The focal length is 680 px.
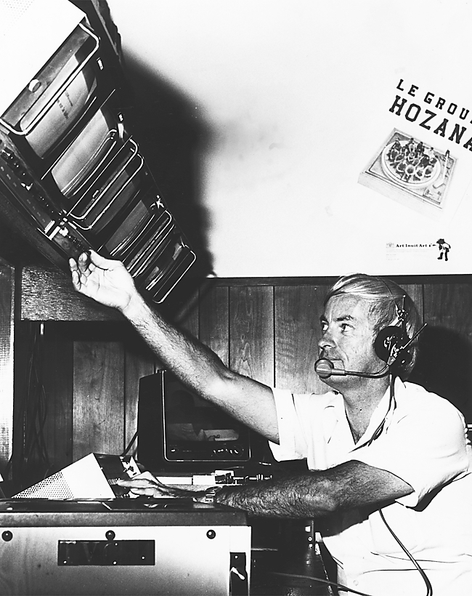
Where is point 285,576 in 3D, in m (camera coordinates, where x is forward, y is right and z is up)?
(1.55, 0.11, -0.64)

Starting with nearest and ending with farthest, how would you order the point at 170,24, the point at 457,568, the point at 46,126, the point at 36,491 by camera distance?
1. the point at 46,126
2. the point at 36,491
3. the point at 457,568
4. the point at 170,24

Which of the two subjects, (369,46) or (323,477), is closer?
(323,477)

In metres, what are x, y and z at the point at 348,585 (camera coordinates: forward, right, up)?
(1.69, 0.28, -0.72)

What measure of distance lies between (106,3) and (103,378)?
1.72m

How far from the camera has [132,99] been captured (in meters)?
1.28

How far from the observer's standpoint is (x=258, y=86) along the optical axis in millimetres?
2471

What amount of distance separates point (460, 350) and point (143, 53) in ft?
5.26

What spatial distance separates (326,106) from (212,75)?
1.42 ft

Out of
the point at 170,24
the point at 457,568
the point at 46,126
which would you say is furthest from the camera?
the point at 170,24

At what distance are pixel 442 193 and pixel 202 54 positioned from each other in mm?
1042

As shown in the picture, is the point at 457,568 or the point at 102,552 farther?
the point at 457,568

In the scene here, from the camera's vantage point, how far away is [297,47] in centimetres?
241

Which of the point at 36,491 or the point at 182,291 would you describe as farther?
the point at 182,291

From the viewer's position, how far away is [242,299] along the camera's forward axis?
2648 millimetres

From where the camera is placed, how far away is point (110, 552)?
42.1 inches

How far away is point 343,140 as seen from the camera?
254cm

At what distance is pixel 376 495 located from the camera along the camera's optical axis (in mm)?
1474

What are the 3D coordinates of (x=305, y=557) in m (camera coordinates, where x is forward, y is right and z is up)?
(1.79, 0.18, -0.69)

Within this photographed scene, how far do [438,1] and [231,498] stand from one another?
181cm

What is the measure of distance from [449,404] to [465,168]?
49.4 inches

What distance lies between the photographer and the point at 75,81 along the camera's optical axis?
1042mm

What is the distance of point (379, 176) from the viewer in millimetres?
2584
